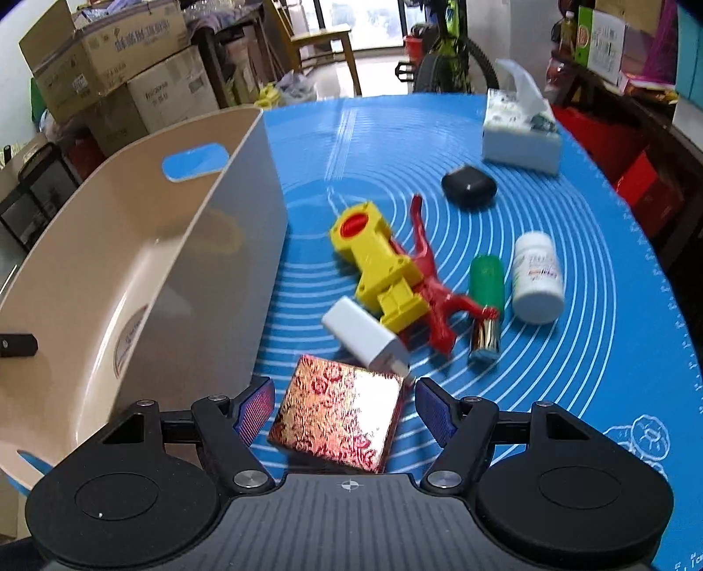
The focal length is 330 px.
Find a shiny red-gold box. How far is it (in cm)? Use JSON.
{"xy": [338, 417], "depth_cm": 15.7}
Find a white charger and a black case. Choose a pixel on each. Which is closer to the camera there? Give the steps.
White charger: pixel (365, 334), depth: about 17.9 cm
Black case: pixel (468, 185), depth: about 27.1 cm
Compare the depths: 17.9 < 27.1
Closer to the camera: white charger
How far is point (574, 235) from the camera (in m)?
0.248
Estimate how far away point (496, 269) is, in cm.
21.2
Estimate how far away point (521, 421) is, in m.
0.082
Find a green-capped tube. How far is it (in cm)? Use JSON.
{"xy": [486, 303], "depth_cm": 20.1}
